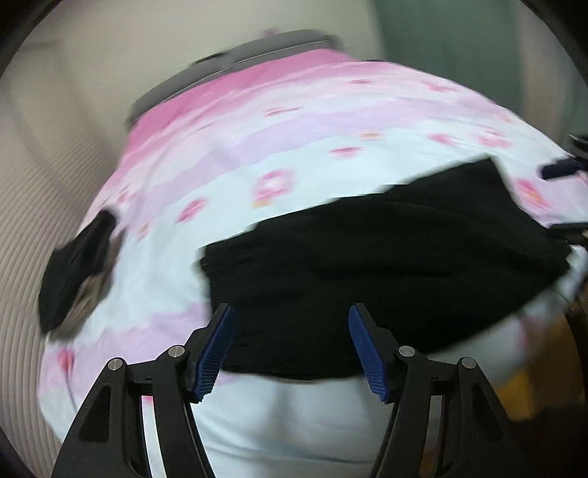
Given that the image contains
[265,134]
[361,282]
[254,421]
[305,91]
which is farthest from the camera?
[305,91]

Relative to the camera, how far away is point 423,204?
264mm

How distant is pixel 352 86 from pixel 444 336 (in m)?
0.784

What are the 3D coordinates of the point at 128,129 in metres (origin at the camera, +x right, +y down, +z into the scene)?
(-1.392, -1.027, 1.362)

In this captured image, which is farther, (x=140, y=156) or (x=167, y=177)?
(x=140, y=156)

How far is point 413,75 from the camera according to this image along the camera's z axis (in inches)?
23.95

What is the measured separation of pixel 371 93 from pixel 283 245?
1.987ft

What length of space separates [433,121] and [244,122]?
0.524 meters

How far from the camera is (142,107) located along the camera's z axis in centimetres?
127.6

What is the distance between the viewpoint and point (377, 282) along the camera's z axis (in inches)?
8.95

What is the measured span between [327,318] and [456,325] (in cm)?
14.2

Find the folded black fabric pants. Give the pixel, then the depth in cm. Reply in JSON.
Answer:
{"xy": [386, 265], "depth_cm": 23.1}

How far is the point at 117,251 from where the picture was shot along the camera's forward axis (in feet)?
1.380

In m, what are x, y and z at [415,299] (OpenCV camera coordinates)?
(0.130, 0.053, 0.202)

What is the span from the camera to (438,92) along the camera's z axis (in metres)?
0.495

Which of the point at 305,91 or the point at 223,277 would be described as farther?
the point at 305,91

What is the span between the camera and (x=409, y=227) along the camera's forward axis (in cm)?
24.9

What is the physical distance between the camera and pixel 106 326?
0.976 feet

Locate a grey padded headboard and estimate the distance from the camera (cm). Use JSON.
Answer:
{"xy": [235, 62], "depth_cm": 129.3}
